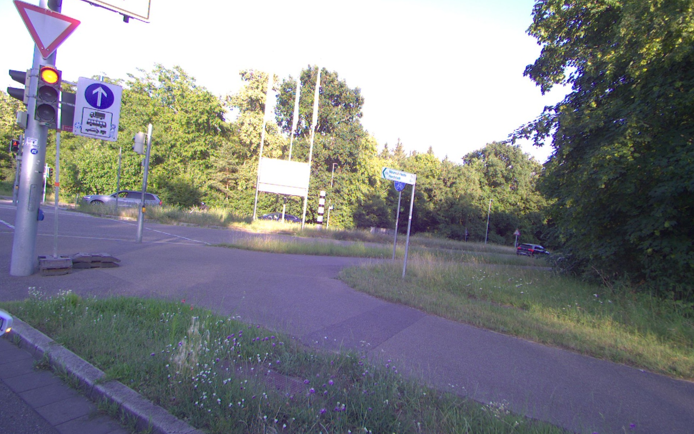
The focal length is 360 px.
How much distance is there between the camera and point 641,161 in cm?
812

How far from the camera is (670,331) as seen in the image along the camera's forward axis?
569 centimetres

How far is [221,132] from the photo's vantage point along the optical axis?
5083cm

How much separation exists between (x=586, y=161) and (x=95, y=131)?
1007 cm

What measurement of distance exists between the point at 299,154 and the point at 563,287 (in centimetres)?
3925

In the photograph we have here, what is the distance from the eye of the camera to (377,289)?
7.24 meters

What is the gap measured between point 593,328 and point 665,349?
95cm

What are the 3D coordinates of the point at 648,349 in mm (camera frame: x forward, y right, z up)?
(5043, 4301, -1820)

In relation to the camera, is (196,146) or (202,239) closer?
(202,239)

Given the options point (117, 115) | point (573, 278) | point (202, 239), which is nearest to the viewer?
point (117, 115)

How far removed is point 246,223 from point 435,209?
47.9 metres

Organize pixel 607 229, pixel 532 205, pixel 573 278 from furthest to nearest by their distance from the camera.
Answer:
pixel 532 205, pixel 573 278, pixel 607 229

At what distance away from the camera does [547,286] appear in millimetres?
9382

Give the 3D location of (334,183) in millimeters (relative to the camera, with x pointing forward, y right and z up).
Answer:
(48592, -1686, 4324)

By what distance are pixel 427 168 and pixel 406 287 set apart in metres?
69.6

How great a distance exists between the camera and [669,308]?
7.34 m

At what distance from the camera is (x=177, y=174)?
49.6 m

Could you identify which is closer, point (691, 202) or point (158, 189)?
point (691, 202)

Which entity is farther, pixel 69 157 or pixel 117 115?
pixel 69 157

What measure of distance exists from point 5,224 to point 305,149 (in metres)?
36.1

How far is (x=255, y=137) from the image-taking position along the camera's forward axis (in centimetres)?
4405

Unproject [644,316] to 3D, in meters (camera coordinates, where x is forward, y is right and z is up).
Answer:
(6.19, 5.20, -1.68)

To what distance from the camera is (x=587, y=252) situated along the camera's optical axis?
33.5 ft
